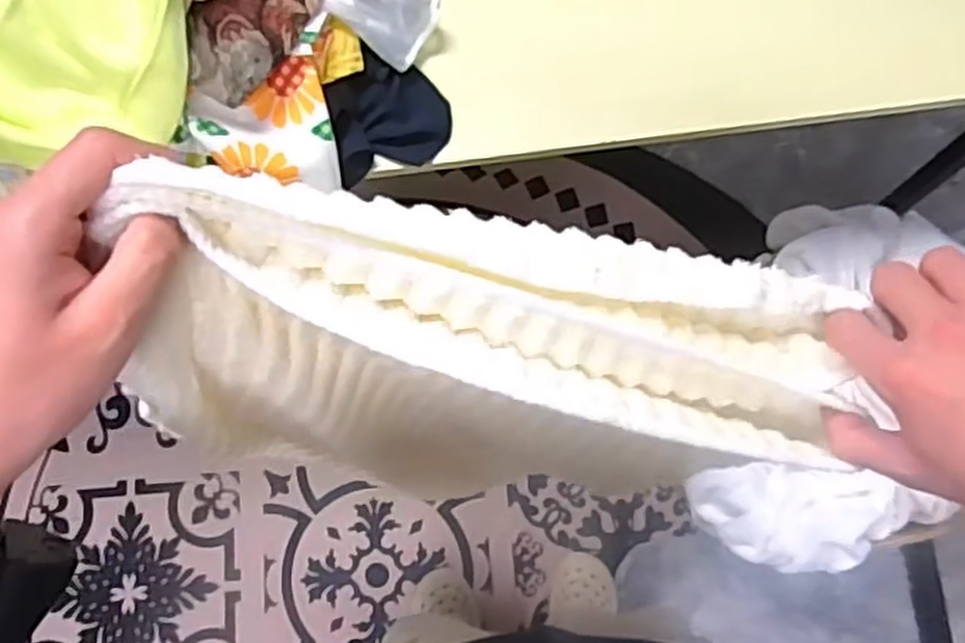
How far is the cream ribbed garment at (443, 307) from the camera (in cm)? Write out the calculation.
Edges: (162, 297), (891, 419)
True size ~ 38.0 cm
Apparent size = sqrt((891 - 162)**2 + (419 - 297)**2) = 739 px
Focal length ~ 800 px
Distance = focal length * true size / apparent size = 800 * 38.0 / 739 = 41.1 cm
